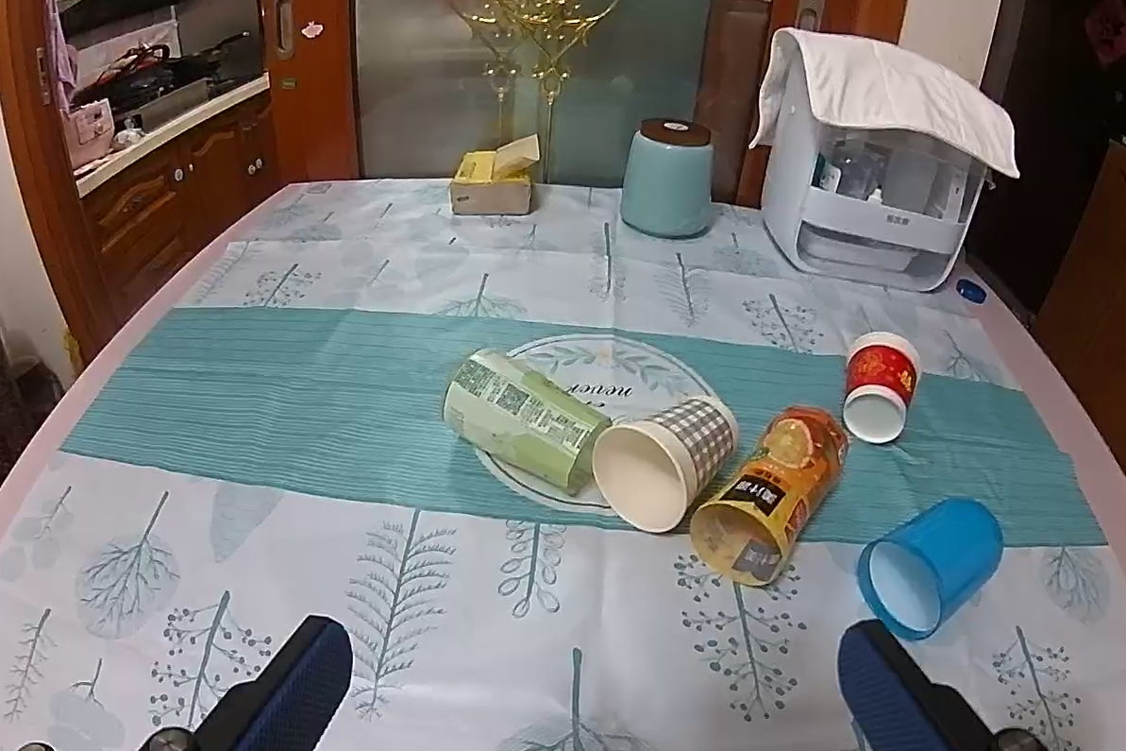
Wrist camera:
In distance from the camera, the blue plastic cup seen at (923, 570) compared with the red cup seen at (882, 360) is closer.
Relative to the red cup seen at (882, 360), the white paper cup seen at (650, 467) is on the left in the image.
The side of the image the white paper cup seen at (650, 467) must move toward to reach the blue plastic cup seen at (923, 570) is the right.
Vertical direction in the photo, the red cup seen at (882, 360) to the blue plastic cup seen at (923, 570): down.
